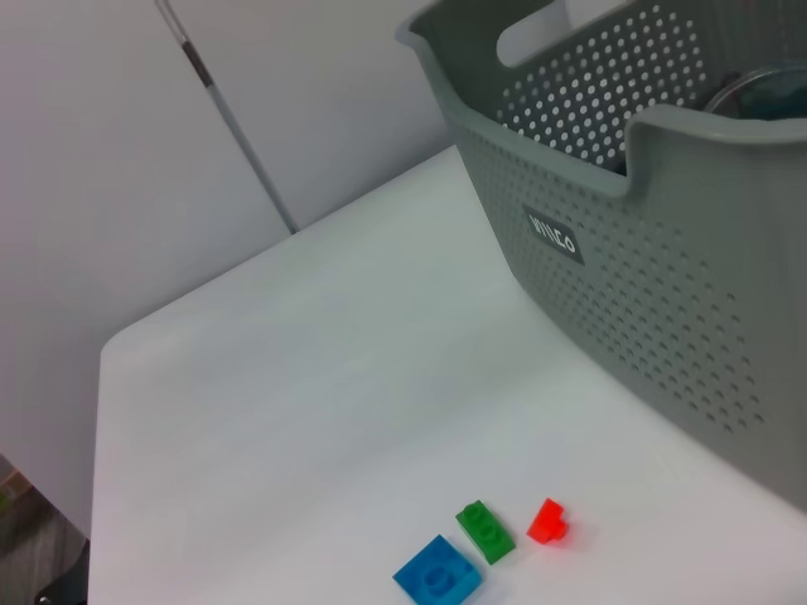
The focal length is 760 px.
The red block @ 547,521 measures 1.5 centimetres across.
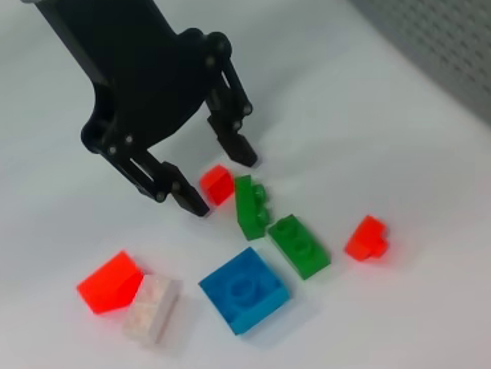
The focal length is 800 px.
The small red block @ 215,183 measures 1.9 centimetres across.
